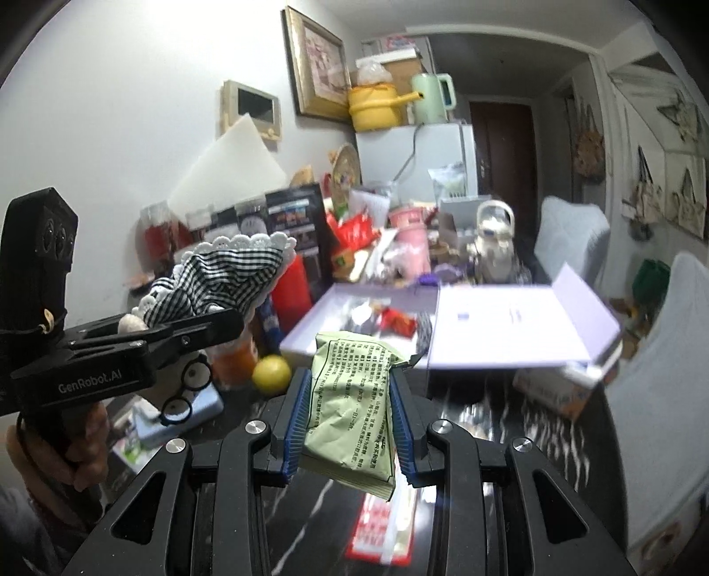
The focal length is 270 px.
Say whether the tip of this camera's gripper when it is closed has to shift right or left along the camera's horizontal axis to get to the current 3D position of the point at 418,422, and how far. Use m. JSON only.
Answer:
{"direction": "right", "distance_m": 0.022}

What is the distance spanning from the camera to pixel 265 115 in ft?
2.036

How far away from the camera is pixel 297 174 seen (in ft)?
1.767

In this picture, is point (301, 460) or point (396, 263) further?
point (396, 263)

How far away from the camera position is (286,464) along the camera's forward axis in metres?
0.068

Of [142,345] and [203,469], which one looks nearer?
[203,469]

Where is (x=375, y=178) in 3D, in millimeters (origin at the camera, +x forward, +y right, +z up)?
(1120, 118, 545)

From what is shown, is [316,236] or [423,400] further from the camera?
[316,236]

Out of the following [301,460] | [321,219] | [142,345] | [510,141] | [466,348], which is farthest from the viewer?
[510,141]

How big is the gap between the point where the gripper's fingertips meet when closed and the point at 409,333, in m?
0.354

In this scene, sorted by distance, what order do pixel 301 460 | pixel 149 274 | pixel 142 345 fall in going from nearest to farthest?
pixel 142 345 → pixel 301 460 → pixel 149 274

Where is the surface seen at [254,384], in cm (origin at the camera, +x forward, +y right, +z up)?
(37.5, -14.0, -12.3)

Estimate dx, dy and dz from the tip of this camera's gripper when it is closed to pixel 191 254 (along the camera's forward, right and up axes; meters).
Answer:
(0.017, -0.098, 0.066)

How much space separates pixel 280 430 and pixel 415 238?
22.52 inches

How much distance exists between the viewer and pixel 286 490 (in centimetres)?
24.8

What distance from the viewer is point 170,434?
301 mm

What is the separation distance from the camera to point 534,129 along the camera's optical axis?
2.466 m

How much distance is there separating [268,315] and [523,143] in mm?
3991

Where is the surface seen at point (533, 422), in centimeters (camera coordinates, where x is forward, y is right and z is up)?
(26.9, 23.8, -15.5)

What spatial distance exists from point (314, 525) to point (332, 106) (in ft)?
4.049

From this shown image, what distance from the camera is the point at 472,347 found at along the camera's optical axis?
32.7cm

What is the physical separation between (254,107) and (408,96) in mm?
603

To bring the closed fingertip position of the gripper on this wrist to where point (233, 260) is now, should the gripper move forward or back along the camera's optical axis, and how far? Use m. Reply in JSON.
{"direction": "forward", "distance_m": 0.024}

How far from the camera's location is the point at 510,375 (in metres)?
0.350

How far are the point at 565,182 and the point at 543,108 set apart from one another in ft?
3.527

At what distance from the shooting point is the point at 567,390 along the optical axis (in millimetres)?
248

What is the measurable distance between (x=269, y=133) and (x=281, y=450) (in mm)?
813
